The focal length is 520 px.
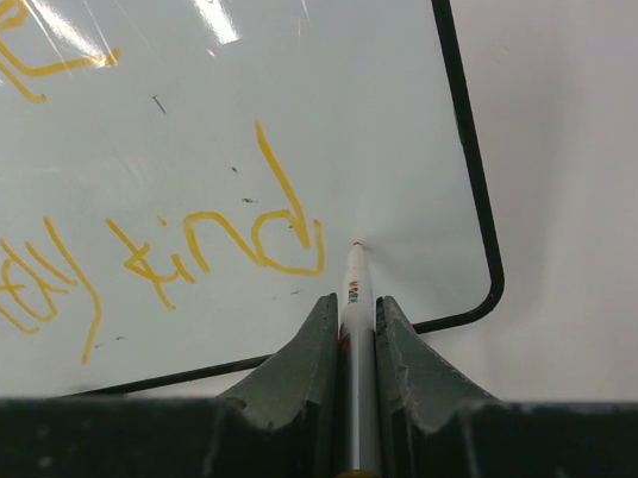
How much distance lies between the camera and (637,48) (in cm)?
29.4

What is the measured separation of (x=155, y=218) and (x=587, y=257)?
210 millimetres

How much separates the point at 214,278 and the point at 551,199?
0.593 feet

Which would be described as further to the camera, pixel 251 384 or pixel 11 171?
pixel 11 171

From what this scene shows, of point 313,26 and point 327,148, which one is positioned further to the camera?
point 327,148

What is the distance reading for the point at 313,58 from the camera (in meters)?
0.197

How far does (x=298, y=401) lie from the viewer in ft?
0.249

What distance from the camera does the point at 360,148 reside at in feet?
0.695

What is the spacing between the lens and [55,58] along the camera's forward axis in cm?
20.9

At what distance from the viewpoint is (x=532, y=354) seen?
237 mm

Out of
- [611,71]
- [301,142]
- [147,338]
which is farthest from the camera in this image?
[611,71]

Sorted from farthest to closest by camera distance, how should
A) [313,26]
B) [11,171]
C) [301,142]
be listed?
1. [11,171]
2. [301,142]
3. [313,26]

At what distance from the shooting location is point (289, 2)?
18.9 centimetres

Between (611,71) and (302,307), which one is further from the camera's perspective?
(611,71)

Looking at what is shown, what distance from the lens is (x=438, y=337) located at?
254 mm

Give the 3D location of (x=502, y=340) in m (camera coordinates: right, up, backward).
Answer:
(0.090, -0.050, -0.244)

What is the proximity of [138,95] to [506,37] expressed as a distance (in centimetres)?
23.7

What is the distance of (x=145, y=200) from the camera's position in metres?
0.233

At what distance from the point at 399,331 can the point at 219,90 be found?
136 mm

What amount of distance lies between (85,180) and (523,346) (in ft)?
0.702

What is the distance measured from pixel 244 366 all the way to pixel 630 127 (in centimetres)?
24.9

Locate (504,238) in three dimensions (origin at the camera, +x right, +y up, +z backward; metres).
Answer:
(0.099, 0.000, -0.267)

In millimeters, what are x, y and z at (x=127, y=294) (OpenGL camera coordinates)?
(-92, -27, -259)
